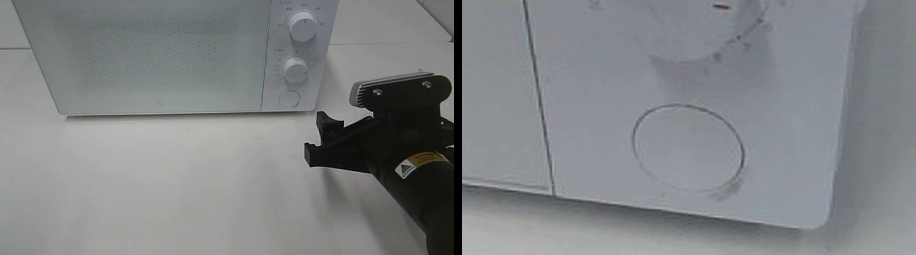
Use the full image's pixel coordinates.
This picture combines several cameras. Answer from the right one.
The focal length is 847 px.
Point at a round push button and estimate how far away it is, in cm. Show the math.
Position in the image: (689, 150)
Edges: (633, 137), (742, 159)
Span in the image = sqrt((742 - 633)**2 + (159 - 137)**2) = 111 px
Real span ~ 3.5 cm
Depth = focal length * real span / span in the image = 847 * 3.5 / 111 = 26.7 cm
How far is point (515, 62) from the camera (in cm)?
25.5
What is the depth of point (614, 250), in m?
0.291
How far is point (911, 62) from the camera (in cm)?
40.6
